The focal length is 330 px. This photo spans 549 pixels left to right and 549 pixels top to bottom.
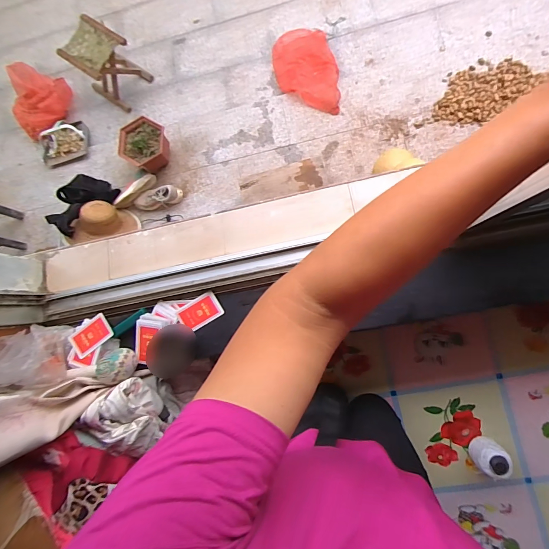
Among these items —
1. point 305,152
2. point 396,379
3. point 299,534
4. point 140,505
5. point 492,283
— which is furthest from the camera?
point 305,152

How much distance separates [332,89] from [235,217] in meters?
1.218

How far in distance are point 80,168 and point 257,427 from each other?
151.8 centimetres

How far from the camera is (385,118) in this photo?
160.4 centimetres

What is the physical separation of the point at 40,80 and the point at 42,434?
1.444m

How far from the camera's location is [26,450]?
1.545ft

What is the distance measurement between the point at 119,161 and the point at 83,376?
3.992 ft

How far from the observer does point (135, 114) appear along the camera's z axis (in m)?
1.588

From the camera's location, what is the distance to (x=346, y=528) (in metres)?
0.233

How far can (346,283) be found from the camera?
24.7 cm

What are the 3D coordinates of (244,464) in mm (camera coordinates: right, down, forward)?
(-18, 111, 194)

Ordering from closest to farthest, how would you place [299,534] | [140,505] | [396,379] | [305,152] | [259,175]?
[140,505] → [299,534] → [396,379] → [259,175] → [305,152]

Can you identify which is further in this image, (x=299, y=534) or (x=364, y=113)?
(x=364, y=113)

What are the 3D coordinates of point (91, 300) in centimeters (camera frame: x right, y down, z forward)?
(-33.7, 4.8, 60.9)

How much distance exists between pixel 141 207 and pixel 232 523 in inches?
56.75

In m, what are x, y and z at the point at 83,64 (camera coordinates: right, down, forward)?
(-0.748, -0.824, 1.296)

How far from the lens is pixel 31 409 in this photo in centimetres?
48.4

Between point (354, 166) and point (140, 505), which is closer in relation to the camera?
point (140, 505)

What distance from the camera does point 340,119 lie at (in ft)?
5.287

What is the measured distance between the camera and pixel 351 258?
0.811 feet

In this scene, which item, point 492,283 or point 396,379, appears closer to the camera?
point 492,283

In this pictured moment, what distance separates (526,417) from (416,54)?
5.505 feet

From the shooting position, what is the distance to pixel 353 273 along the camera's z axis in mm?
246
